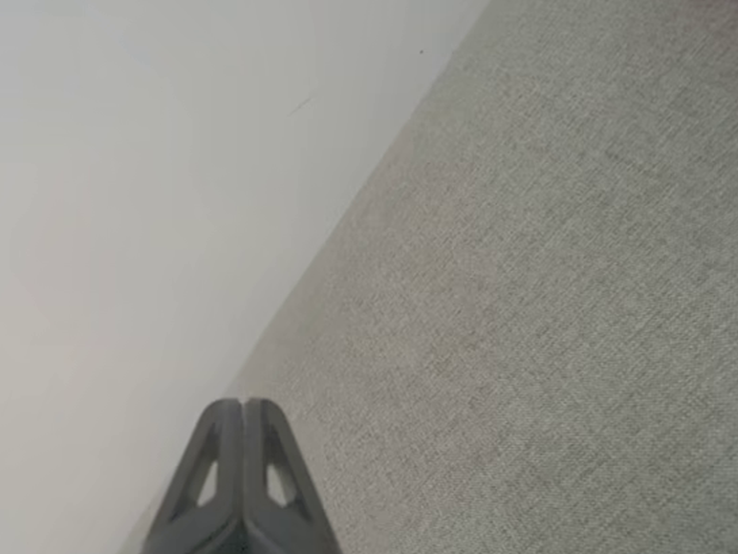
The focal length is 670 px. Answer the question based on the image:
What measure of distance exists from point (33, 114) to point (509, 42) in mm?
348

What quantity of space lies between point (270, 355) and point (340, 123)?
0.786 ft

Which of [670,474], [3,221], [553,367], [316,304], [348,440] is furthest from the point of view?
[3,221]

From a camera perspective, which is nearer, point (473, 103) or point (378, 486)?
point (378, 486)

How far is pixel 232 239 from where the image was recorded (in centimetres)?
56.3

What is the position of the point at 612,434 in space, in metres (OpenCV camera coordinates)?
(0.063, 0.042, 0.191)

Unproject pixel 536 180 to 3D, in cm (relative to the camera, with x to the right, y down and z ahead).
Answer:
(5.9, -3.4, 26.2)

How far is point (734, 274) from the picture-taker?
18.6 cm

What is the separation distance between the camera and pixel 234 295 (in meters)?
0.583

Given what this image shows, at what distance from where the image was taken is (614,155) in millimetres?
237

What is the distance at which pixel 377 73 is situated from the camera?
1.814 ft

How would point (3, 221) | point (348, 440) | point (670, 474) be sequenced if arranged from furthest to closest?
point (3, 221) → point (348, 440) → point (670, 474)

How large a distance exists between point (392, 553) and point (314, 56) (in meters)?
0.405

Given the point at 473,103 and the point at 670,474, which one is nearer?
the point at 670,474

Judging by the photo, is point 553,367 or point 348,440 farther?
point 348,440

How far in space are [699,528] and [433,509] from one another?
0.083m

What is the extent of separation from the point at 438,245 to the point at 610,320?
0.100 m

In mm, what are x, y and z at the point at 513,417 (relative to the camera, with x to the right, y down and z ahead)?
(43, 44, 218)

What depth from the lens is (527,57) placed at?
0.313 metres

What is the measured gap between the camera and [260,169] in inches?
21.64

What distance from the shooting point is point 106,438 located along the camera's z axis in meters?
0.599

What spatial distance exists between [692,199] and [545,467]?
0.085 meters

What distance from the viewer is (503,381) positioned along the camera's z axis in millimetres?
229
